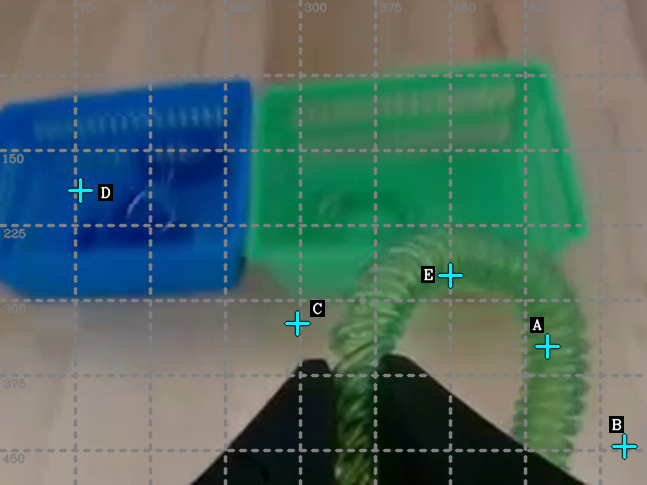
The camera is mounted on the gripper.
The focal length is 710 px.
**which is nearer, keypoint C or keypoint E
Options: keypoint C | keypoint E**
keypoint E

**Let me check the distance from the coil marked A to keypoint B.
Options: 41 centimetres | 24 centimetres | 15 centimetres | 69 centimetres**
24 centimetres

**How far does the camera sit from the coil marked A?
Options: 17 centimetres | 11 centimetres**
11 centimetres

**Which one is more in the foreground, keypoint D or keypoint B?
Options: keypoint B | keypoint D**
keypoint B

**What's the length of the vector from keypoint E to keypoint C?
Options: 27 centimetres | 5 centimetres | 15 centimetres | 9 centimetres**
27 centimetres

